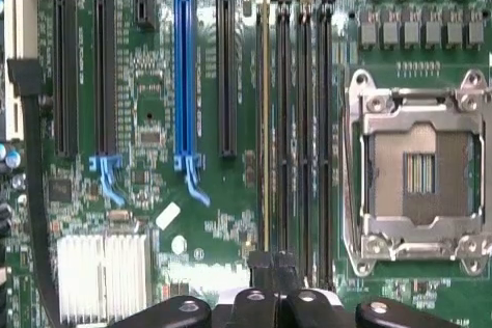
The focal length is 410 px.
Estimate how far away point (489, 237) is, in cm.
19.9
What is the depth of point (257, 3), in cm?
18.7
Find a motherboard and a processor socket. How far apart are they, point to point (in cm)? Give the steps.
Motherboard: at (271, 58), depth ~ 20.3 cm
Processor socket: at (421, 155), depth ~ 20.1 cm
Difference in the image plane ~ 8.8 cm
Depth difference = 20.3 - 20.1 = 0.2 cm
Straight-line distance = sqrt(difference in the image plane**2 + depth difference**2) = sqrt(8.8**2 + 0.2**2) = 8.8 cm
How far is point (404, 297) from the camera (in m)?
0.205
